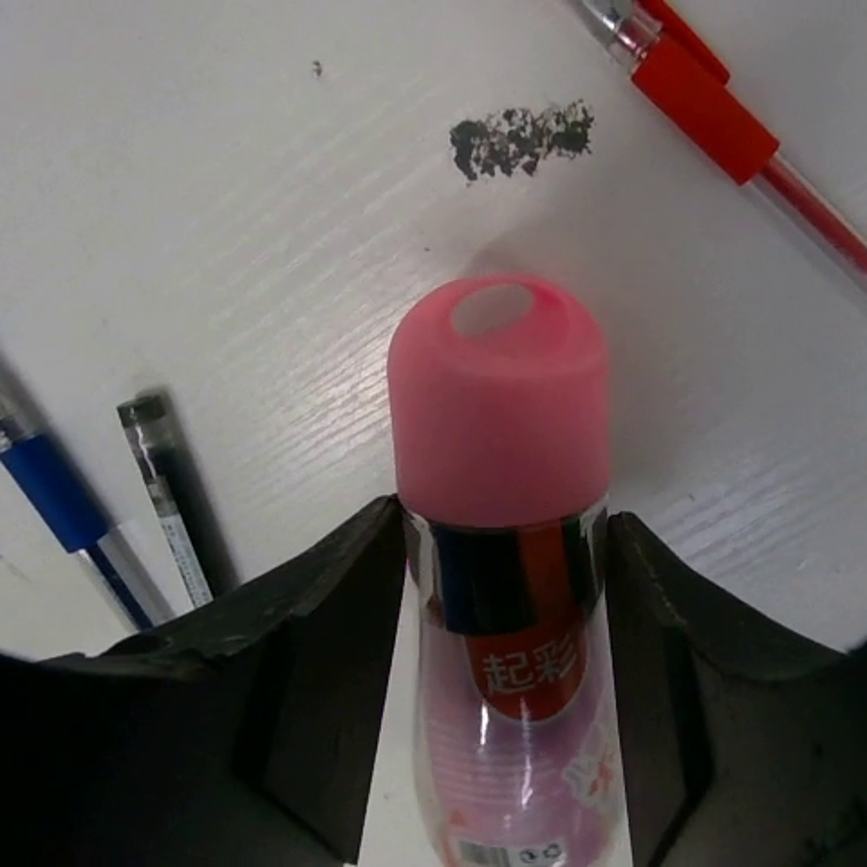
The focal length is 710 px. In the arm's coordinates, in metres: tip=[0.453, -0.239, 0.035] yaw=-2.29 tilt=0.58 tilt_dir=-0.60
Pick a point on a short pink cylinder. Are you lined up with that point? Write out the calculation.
Short pink cylinder: pixel (497, 416)
Going straight down, the gripper lands at: (504, 519)
Error right in the picture ≈ 0.000 m
Error up in the picture ≈ 0.025 m
Picture right, in the arm's axes = (cos(yaw), sin(yaw)) = (cos(-2.29), sin(-2.29)) = (-0.659, -0.752)
Picture up, in the arm's axes = (-sin(yaw), cos(yaw)) = (0.752, -0.659)
Move = error right * picture right + error up * picture up = 0.000 * (-0.659, -0.752) + 0.025 * (0.752, -0.659) = (0.019, -0.016) m
Goal = tip + move = (0.453, -0.239) + (0.019, -0.016) = (0.472, -0.255) m
Length of the move = sqrt(0.019^2 + (-0.016)^2) = 0.025 m
Lined up (within 0.02 m)? 0.025 >= 0.02, so no
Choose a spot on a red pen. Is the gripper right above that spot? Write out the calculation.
Red pen: pixel (824, 224)
Going straight down, the gripper lands at: (504, 519)
Error right in the picture ≈ 0.062 m
Error up in the picture ≈ 0.060 m
Picture right, in the arm's axes = (cos(yaw), sin(yaw)) = (cos(-2.29), sin(-2.29)) = (-0.659, -0.752)
Picture up, in the arm's axes = (-sin(yaw), cos(yaw)) = (0.752, -0.659)
Move = error right * picture right + error up * picture up = 0.062 * (-0.659, -0.752) + 0.060 * (0.752, -0.659) = (0.004, -0.086) m
Goal = tip + move = (0.453, -0.239) + (0.004, -0.086) = (0.457, -0.325) m
Length of the move = sqrt(0.004^2 + (-0.086)^2) = 0.086 m
Lined up (within 0.02 m)? 0.086 >= 0.02, so no
